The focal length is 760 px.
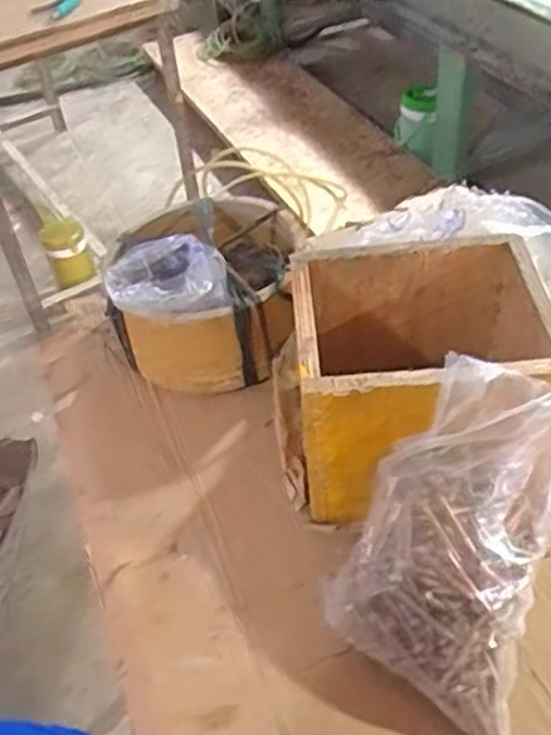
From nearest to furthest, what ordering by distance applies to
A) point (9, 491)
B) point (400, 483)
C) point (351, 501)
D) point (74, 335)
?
1. point (400, 483)
2. point (351, 501)
3. point (74, 335)
4. point (9, 491)

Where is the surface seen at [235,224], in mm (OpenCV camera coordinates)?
(-46, -164, 868)

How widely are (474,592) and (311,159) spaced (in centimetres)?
230.5

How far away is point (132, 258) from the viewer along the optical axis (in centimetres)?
79.8

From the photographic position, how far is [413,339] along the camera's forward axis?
76.8 centimetres

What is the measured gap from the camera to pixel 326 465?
2.074 feet

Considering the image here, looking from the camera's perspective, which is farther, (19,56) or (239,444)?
(19,56)

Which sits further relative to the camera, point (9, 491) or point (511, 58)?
point (511, 58)

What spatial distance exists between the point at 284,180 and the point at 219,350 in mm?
1816

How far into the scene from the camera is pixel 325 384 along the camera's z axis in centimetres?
57.3

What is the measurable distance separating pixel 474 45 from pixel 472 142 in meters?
0.32

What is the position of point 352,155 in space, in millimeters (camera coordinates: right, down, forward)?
(271, -751, 2686)

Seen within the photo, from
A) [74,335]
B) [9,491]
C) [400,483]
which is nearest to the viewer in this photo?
[400,483]

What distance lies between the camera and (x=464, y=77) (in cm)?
222.2

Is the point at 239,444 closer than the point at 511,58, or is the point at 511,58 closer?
the point at 239,444

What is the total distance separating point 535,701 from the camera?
1.865 ft

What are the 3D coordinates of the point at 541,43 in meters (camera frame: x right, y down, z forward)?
(0.724, -0.884, 2.076)

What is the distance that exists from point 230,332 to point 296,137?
221.3 centimetres

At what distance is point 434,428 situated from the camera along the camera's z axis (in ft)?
1.89

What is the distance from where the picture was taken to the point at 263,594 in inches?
25.74

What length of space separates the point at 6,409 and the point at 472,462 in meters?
1.69

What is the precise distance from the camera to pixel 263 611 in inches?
25.35

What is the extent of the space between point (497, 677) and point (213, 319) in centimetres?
40.8
